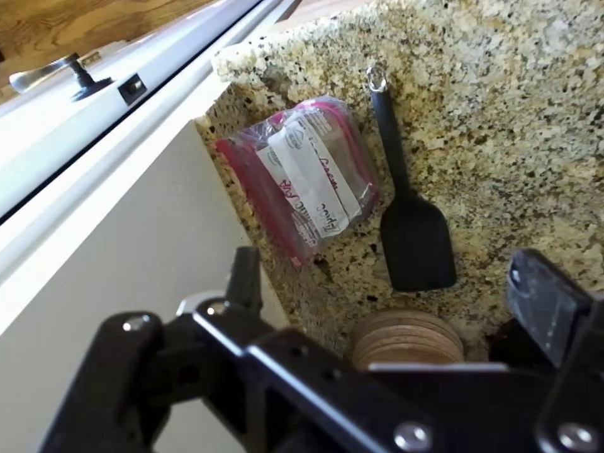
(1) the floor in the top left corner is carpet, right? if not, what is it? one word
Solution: wood
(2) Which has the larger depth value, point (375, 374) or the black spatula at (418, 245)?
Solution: black spatula at (418, 245)
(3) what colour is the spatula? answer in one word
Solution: black
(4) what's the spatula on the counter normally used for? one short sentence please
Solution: it's used for stirring, scraping or spreading food.
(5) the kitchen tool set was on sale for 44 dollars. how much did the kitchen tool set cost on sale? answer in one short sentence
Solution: it cost 44 dollars.
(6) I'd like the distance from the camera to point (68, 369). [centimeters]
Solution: 31
